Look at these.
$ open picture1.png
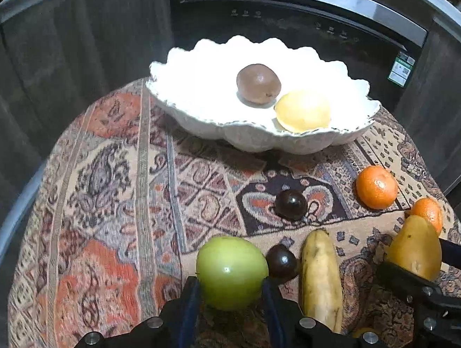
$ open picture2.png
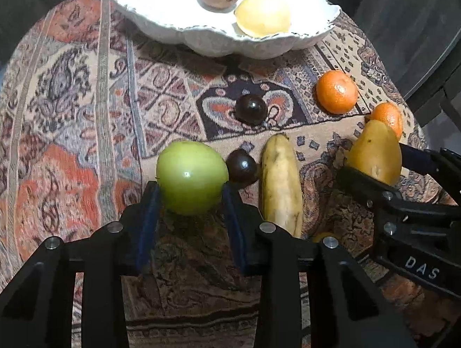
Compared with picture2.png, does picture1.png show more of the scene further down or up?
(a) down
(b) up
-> b
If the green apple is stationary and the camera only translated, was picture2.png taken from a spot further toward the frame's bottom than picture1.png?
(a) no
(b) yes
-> b
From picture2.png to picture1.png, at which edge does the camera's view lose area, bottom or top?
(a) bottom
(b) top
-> a
